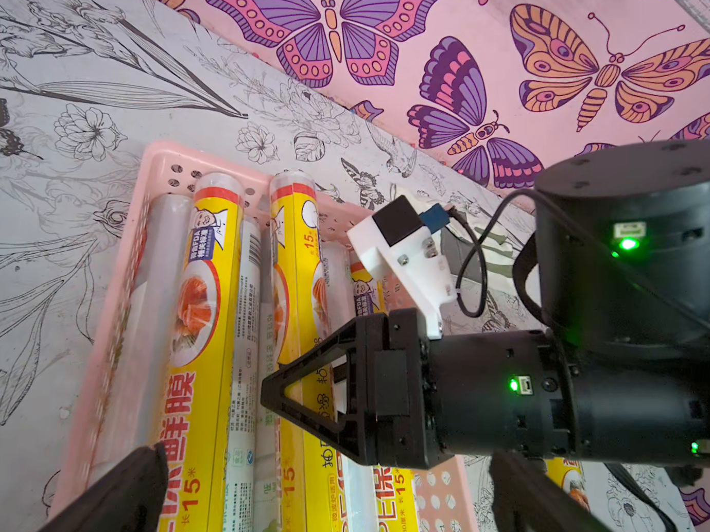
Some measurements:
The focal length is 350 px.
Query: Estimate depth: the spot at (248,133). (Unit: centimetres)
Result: approximately 42.2 cm
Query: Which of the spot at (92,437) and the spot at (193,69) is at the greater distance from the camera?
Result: the spot at (193,69)
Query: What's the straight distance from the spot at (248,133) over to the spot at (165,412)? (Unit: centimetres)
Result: approximately 33.4 cm
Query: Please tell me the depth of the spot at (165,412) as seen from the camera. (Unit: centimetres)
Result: approximately 18.1 cm
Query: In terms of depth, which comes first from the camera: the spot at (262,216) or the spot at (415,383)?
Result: the spot at (415,383)
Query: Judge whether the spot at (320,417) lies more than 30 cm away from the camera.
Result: no
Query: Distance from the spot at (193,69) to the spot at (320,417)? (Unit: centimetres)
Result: approximately 43.1 cm
